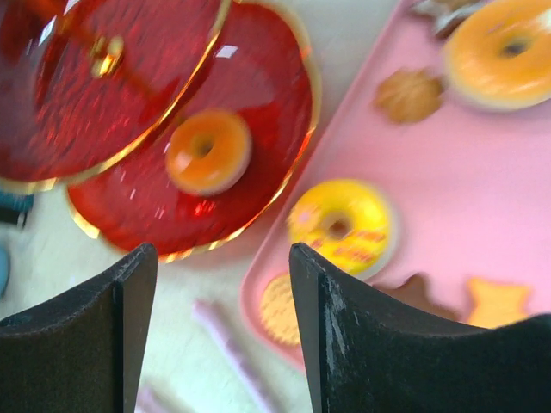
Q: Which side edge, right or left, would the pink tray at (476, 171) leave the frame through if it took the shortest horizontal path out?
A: right
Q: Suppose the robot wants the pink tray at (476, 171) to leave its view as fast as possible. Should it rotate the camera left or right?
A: left
